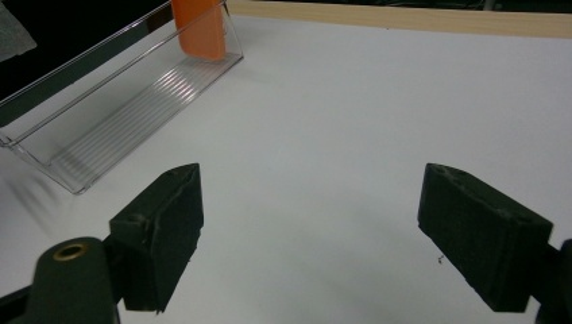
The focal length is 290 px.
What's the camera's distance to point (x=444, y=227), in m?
0.085 m.

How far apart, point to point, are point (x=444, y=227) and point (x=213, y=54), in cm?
34.9 cm.

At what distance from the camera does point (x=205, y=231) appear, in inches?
8.6 in.

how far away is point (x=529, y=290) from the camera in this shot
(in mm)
66 mm.

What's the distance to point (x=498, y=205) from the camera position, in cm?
6.7 cm.

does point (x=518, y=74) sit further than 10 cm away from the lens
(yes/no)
Yes.

